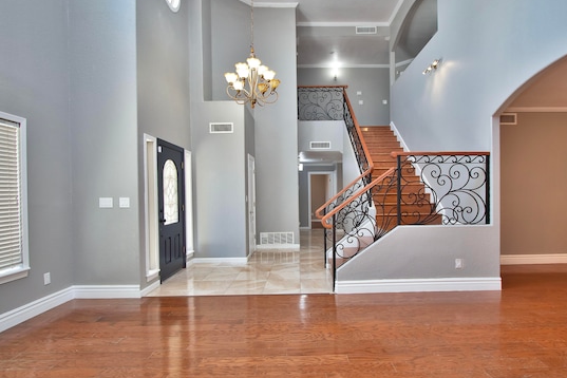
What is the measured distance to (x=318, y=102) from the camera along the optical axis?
1005cm

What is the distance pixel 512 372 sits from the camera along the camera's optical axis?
2313 millimetres

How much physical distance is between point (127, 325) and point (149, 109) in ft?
9.75

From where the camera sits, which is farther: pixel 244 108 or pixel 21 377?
pixel 244 108

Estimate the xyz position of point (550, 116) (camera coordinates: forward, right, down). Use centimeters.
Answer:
(574, 494, -133)

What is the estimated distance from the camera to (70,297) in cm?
445

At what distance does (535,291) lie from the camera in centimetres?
417

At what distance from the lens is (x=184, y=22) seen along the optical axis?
657cm

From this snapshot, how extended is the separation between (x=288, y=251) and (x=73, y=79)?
5.14 m

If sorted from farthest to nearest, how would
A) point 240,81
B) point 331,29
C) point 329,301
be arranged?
point 331,29, point 240,81, point 329,301

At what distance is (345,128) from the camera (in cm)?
832

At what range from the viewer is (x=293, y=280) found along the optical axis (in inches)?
199

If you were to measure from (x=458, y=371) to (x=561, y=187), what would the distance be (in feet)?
17.3

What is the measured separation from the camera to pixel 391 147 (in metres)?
7.82

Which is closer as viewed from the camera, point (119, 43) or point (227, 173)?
point (119, 43)

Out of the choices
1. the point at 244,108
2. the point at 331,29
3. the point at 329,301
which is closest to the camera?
the point at 329,301

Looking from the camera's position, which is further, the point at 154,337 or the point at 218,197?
the point at 218,197

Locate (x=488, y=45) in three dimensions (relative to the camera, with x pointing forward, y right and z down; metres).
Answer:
(4.40, 2.84, -1.98)

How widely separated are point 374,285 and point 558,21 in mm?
3600

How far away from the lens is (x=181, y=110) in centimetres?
618

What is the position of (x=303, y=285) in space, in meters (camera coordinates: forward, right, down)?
(4.75, 0.31, 1.44)

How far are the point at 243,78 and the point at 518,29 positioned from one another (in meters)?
3.70

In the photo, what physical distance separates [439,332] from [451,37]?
489 cm
